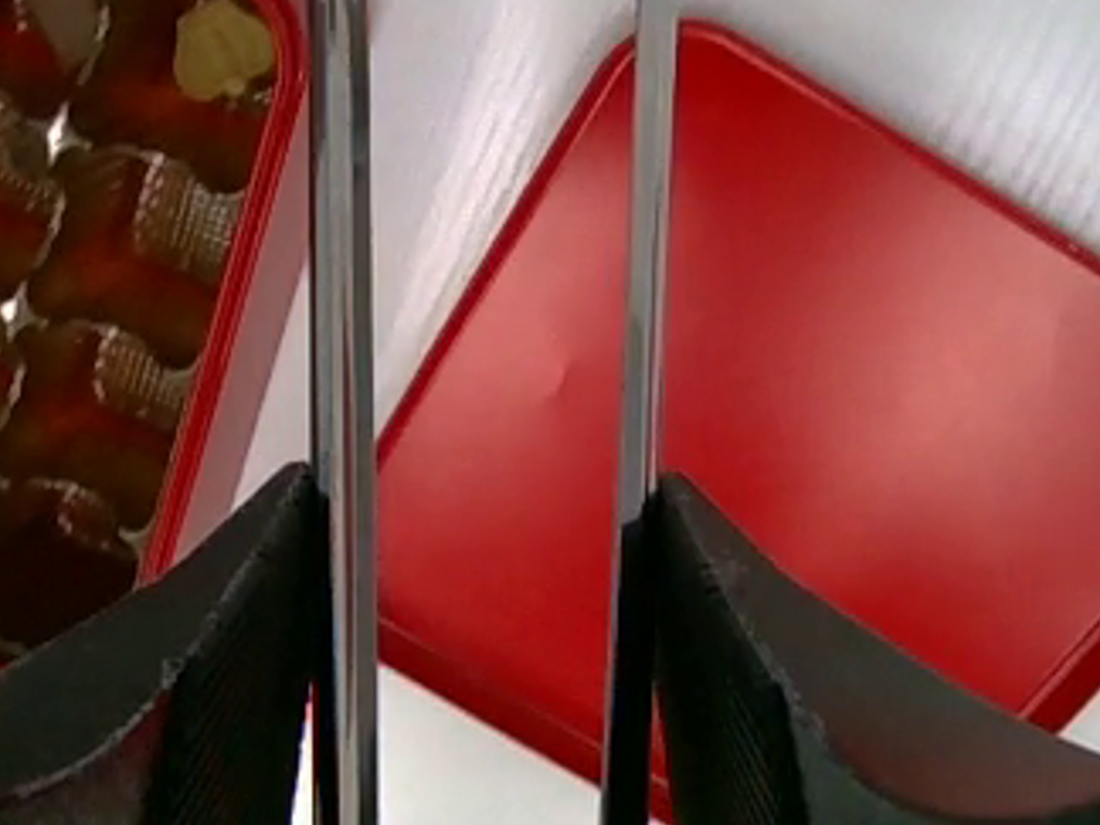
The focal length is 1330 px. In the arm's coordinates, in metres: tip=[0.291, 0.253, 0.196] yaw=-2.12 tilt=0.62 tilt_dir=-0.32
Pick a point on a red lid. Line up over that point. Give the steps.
Red lid: at (972, 436)
Going straight down, the gripper lands at: (612, 219)
Offset right in the picture: about 0.089 m
Offset up in the picture: about -0.050 m
Picture right, in the arm's axes = (cos(yaw), sin(yaw)) = (cos(-2.12), sin(-2.12)) = (-0.522, -0.853)
Picture up, in the arm's axes = (-sin(yaw), cos(yaw)) = (0.853, -0.522)
Move = offset right * picture right + offset up * picture up = 0.089 * (-0.522, -0.853) + (-0.050) * (0.853, -0.522) = (-0.089, -0.050) m
New position = tip + move = (0.291, 0.253) + (-0.089, -0.050) = (0.202, 0.203) m
Length of the move = sqrt((-0.089)^2 + (-0.050)^2) = 0.102 m
Lined up before moving (within 0.02 m)? 0.102 >= 0.02, so no
